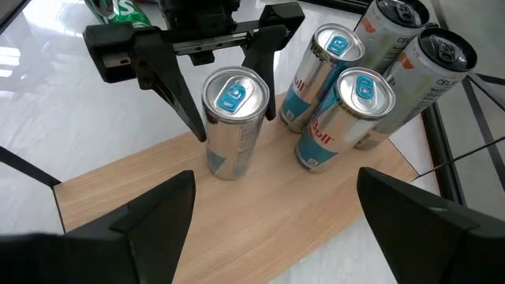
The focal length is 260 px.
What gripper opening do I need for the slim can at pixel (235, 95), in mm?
about 46 millimeters
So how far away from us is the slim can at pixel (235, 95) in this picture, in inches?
about 7.9 inches
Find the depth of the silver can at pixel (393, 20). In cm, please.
about 24.5 centimeters
